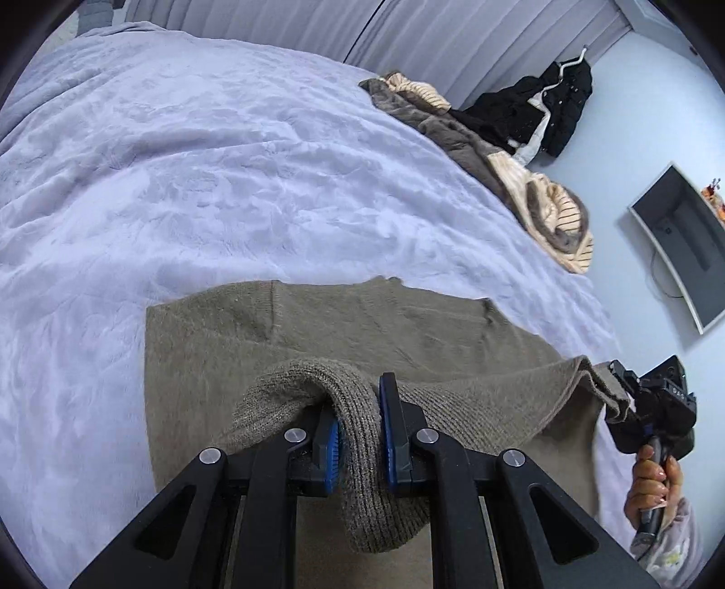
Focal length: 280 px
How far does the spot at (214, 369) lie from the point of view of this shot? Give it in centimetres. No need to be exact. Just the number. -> 14
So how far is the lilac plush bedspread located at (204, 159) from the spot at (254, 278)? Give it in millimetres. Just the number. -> 155
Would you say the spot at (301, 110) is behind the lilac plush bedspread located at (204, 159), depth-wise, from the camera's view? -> yes
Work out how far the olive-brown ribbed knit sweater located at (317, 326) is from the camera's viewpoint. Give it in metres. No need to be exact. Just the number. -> 0.19
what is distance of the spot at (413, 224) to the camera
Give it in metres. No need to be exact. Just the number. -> 0.32
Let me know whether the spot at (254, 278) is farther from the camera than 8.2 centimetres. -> yes
